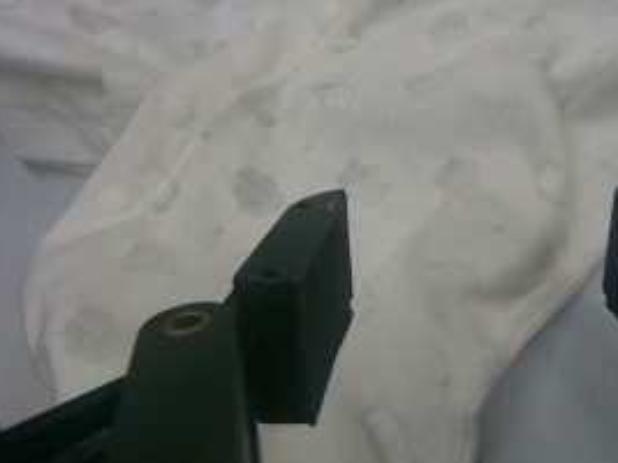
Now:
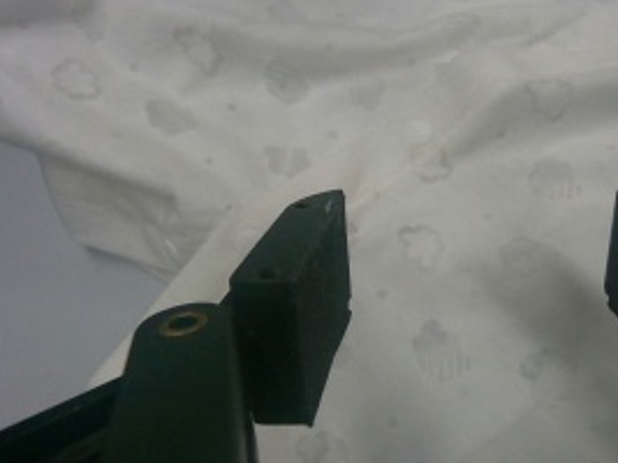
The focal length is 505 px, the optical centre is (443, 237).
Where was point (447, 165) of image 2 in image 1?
[356, 34]
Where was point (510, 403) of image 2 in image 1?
[425, 205]
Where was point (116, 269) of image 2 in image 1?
[59, 181]
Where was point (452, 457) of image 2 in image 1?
[379, 260]
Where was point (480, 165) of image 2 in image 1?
[384, 29]
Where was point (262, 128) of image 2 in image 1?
[184, 28]
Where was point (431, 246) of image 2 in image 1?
[345, 94]
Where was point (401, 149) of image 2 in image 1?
[313, 26]
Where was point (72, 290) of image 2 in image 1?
[18, 208]
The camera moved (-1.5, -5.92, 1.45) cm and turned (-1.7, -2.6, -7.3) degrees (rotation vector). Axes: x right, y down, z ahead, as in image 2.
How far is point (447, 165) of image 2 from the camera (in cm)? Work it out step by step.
Same point in image 1: (356, 34)
Lens distortion: small
Without the rotation = (356, 34) rotated by (1.7, 2.6, 7.3) degrees = (406, 10)
Parallax in y = 10 - 165 = -155 px
Pixels from centre = 10 - 237 = -227 px
Depth = (focal length · move down - pixels from centre · move ahead) / parallax = (505 · (-5.92) - (-227) · 1.45) / (-155) = (-2989.6 - (-329.15)) / (-155) = -2660.45 / (-155) = 17.2 cm
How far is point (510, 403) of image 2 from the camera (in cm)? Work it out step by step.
Same point in image 1: (425, 205)
Lens distortion: small
Without the rotation = (425, 205) rotated by (1.7, 2.6, 7.3) degrees = (453, 189)
Parallax in y = 189 - 403 = -214 px
Pixels from centre = 189 - 237 = -48 px
Depth = (focal length · move down - pixels from centre · move ahead) / parallax = (505 · (-5.92) - (-48) · 1.45) / (-214) = (-2989.6 - (-69.6)) / (-214) = -2920 / (-214) = 13.6 cm
